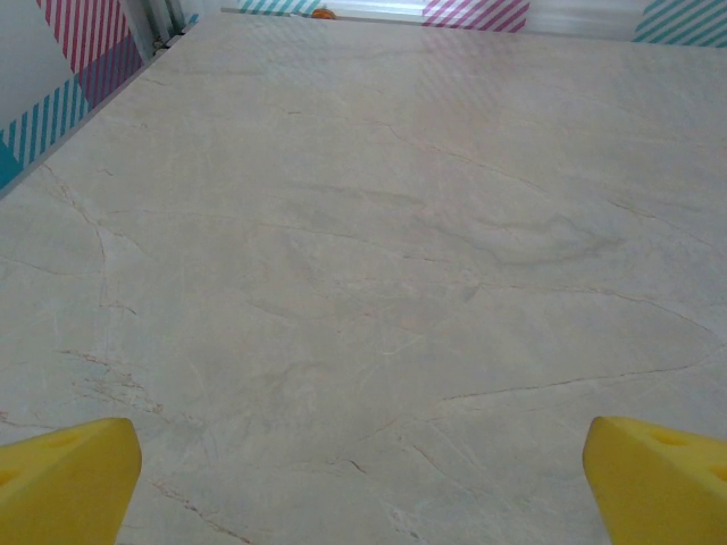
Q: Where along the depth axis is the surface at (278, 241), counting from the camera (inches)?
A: about 8.7 in
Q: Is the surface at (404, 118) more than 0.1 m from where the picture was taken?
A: yes
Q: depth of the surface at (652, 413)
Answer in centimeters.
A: about 16.1 cm
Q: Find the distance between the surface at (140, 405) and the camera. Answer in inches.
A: about 6.5 in
